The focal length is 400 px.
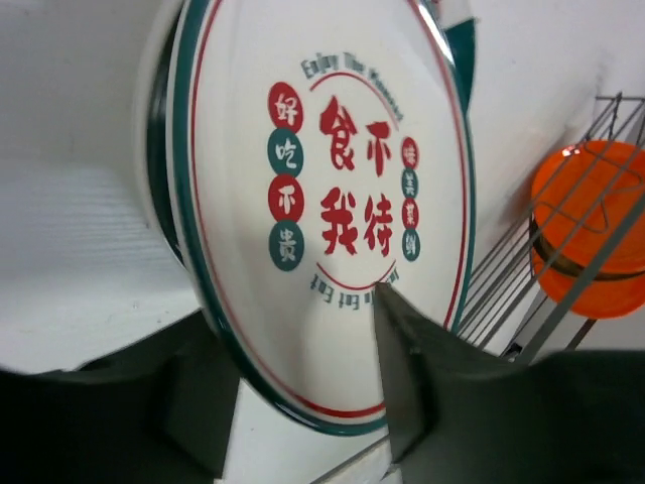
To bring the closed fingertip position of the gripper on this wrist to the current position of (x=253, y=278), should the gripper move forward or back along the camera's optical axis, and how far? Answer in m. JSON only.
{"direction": "back", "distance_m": 0.040}

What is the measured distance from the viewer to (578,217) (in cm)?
40.2

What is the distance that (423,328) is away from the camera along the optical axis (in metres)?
0.097

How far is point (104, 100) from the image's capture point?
0.462 ft

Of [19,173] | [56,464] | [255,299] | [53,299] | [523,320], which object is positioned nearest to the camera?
[56,464]

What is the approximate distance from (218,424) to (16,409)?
0.068 metres

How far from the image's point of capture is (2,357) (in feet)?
0.532

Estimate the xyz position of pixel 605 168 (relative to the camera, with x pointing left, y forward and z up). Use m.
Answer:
(-0.296, 0.412, 0.083)

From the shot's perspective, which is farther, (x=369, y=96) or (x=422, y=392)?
(x=369, y=96)

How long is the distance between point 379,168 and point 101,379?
0.132 meters

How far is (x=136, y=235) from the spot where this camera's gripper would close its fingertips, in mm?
84

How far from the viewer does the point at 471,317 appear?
51.9 centimetres

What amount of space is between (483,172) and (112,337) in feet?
1.042

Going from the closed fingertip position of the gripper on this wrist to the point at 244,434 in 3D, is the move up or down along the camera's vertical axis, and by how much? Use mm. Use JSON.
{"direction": "down", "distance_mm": 132}

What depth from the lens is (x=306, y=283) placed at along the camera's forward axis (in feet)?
0.422

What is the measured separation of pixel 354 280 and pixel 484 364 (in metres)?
0.078

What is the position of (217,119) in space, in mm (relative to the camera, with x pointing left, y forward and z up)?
(27, 97, 32)

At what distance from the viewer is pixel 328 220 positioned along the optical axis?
0.139 metres

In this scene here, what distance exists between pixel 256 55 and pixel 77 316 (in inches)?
5.51

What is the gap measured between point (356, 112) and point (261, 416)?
0.846 ft

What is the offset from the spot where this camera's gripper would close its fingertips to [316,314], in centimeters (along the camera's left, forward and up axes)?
(-0.3, -2.0, -0.5)

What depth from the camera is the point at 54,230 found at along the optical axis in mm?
152

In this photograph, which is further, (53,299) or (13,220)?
(53,299)

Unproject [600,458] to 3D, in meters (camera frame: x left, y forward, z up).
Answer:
(-0.021, 0.030, -0.016)

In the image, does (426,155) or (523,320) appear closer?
(426,155)

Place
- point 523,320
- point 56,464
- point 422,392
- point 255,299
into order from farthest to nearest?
point 523,320
point 255,299
point 422,392
point 56,464

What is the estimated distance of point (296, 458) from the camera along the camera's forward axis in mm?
399
